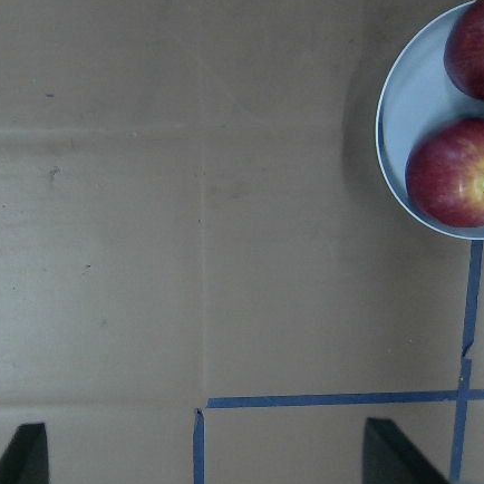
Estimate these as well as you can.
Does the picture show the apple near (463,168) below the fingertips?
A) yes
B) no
B
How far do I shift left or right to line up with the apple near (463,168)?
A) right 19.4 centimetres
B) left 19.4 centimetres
A
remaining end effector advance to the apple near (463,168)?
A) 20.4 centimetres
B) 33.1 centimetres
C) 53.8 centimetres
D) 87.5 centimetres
A
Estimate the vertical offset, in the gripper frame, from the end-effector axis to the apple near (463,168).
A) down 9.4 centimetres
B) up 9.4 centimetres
B
